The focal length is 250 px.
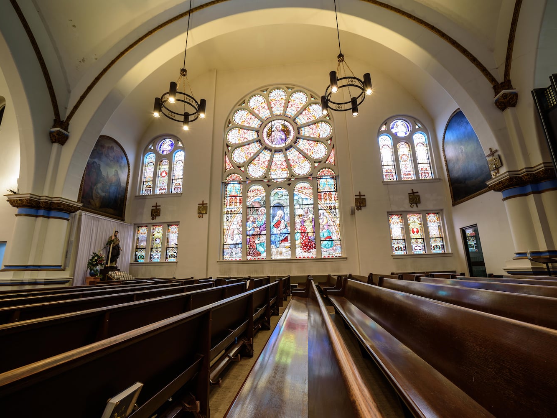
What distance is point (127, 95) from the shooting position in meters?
7.15

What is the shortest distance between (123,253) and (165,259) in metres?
1.49

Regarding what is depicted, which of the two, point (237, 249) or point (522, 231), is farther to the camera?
point (237, 249)

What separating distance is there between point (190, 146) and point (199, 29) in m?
3.97

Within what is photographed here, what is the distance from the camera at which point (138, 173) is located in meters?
9.92

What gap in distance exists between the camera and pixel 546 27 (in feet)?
15.3

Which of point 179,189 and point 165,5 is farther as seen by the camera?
point 179,189

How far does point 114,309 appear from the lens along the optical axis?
1.34 metres

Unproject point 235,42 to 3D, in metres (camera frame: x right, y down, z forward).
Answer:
(-1.57, -6.20, 9.25)

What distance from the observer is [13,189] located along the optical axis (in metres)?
7.80

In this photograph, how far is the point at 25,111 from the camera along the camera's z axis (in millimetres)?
6066

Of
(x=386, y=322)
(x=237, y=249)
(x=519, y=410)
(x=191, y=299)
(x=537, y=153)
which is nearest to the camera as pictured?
(x=519, y=410)

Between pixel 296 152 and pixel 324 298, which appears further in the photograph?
pixel 296 152

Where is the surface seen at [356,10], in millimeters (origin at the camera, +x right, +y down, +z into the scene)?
(2029, -5133, 6316)

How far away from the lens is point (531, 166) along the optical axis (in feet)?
16.4

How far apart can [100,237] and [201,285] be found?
22.4 ft

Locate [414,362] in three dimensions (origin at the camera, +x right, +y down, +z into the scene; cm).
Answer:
(63, 70, 111)

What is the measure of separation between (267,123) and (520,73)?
7.33 meters

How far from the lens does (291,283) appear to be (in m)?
8.02

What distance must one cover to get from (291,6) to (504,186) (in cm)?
678

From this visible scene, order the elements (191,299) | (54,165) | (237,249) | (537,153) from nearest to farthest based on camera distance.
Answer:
(191,299) < (537,153) < (54,165) < (237,249)

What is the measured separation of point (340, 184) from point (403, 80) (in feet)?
14.9

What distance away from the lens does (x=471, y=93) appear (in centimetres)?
563
